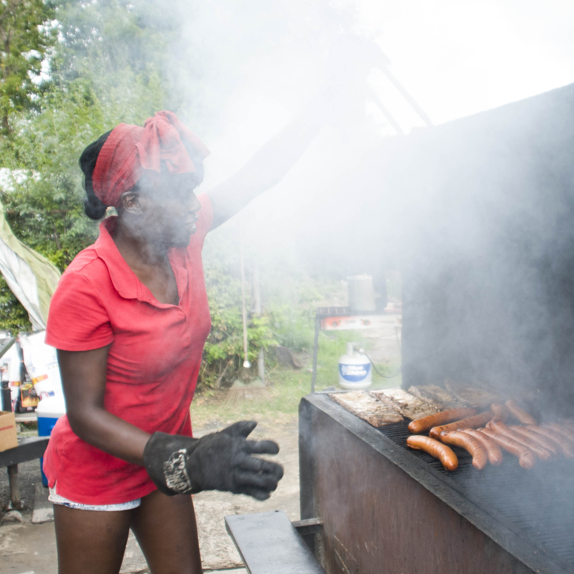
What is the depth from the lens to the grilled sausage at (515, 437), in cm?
216.0
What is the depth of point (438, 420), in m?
2.467
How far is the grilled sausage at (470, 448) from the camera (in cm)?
213.7
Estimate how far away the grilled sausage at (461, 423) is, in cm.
240.2
